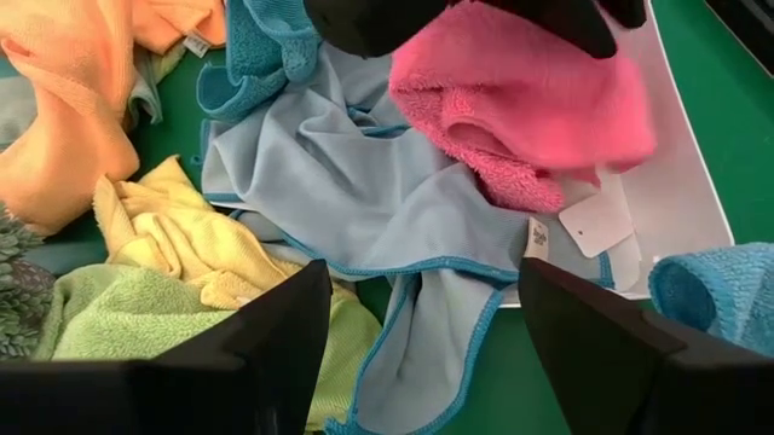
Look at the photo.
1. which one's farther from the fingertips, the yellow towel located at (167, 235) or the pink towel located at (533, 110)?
The yellow towel.
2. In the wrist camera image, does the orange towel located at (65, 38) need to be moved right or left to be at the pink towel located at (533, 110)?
Right.
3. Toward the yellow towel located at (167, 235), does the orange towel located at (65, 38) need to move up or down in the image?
Down.
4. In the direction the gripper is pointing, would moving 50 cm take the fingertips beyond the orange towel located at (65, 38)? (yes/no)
Yes.
